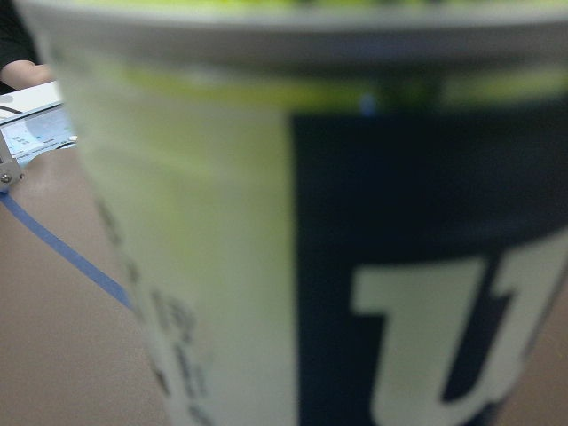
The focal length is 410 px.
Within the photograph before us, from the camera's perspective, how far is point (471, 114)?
5.14 inches

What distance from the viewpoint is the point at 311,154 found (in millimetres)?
118

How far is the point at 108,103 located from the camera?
0.531 feet

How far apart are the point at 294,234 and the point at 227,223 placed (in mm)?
21

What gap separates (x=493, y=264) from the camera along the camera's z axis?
0.146m

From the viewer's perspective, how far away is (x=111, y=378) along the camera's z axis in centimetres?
25.2

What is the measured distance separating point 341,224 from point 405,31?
7.4 centimetres

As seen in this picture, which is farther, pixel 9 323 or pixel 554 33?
pixel 9 323

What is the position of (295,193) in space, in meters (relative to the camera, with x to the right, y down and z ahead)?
(0.003, -0.006, 0.118)

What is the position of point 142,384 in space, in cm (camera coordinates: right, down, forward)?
(-8.5, 10.3, 24.8)

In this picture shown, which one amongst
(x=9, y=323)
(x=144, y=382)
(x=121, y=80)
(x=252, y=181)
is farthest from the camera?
(x=9, y=323)

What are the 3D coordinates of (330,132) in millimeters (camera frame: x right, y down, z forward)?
(13, -24, 118)

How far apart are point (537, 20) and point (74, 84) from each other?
199 mm

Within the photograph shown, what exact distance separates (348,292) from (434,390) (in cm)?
5.8

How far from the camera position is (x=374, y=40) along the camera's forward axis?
137mm

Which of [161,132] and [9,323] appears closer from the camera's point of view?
[161,132]

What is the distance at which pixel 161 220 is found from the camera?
0.470ft

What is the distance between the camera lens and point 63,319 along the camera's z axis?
0.292 meters

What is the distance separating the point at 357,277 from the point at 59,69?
0.568ft

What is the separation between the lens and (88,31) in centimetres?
16.9

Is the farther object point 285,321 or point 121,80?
point 121,80

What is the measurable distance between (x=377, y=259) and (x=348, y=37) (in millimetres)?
73

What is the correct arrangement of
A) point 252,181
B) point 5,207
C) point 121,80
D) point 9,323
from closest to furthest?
point 252,181 < point 121,80 < point 9,323 < point 5,207
